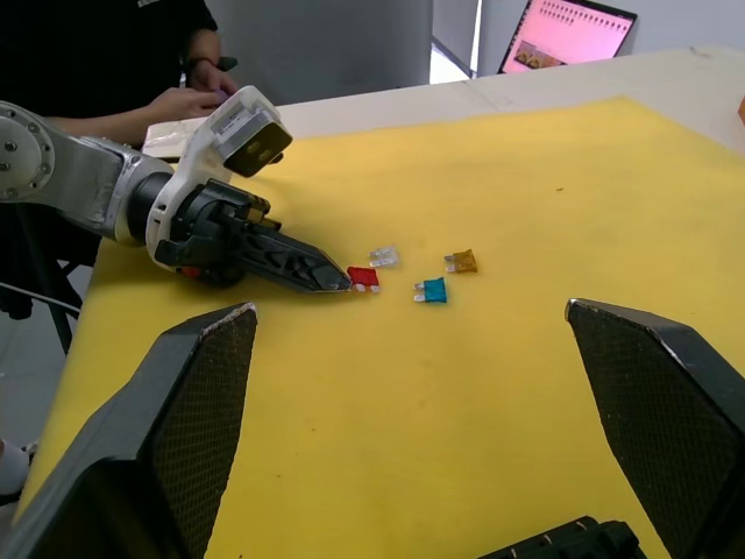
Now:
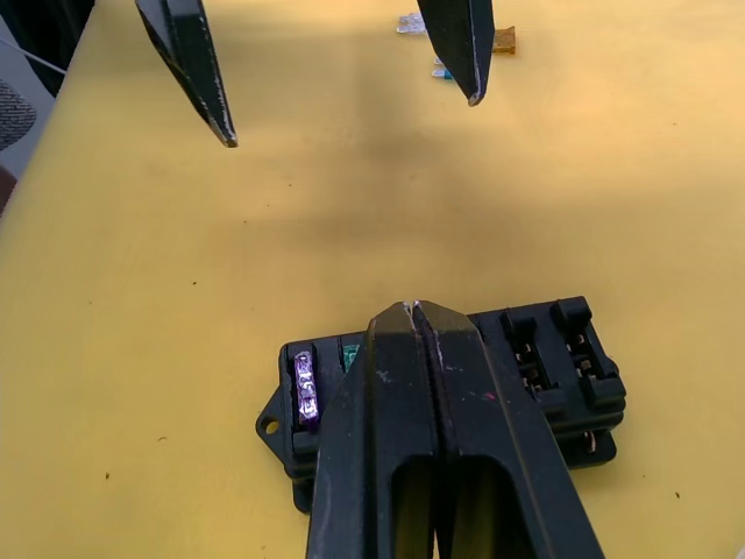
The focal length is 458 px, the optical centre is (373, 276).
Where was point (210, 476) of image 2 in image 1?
out of view
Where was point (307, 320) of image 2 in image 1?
out of view
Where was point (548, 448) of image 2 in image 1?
on the gripper
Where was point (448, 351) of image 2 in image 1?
on the gripper
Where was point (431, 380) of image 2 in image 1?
on the gripper
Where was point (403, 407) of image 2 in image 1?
on the gripper
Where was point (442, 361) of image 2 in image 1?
on the gripper
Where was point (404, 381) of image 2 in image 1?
on the gripper
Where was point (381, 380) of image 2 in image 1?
on the gripper
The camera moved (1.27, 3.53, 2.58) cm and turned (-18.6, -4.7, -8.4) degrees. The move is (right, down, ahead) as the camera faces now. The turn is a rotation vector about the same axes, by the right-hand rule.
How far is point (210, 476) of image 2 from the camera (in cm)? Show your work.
Match in image 1: out of view, so can't triangulate
Estimated depth ≈ 13.6 cm
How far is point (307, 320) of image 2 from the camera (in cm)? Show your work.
Match in image 1: out of view, so can't triangulate
Estimated depth ≈ 16.0 cm
